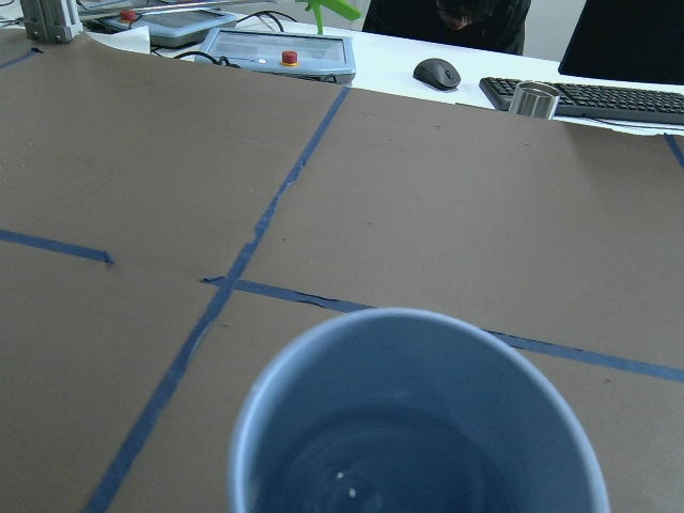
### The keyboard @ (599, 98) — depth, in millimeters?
About 945 millimeters from the camera.

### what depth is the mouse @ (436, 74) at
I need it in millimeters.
It's roughly 964 millimeters from the lens.

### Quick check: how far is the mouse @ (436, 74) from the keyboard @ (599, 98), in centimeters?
Just about 31.3 centimeters.

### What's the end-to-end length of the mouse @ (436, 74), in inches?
Around 3.7 inches long.

